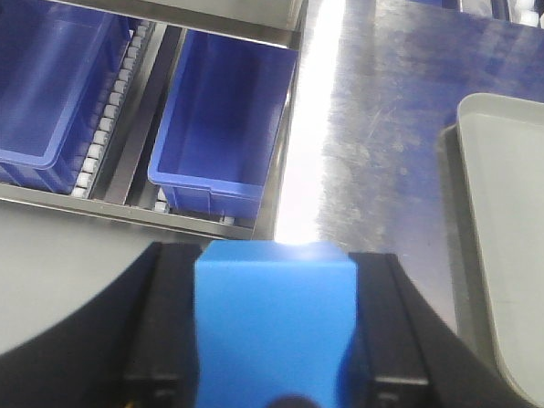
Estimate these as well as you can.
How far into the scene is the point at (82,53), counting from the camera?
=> 101.8 cm from the camera.
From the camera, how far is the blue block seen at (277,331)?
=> It's roughly 9.1 cm from the lens.
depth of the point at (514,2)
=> Looks like 54.2 cm.
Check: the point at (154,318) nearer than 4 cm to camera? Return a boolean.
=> false
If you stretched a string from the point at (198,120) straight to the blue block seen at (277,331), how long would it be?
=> I'd say 92.0 cm.
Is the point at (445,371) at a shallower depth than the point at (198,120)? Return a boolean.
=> true
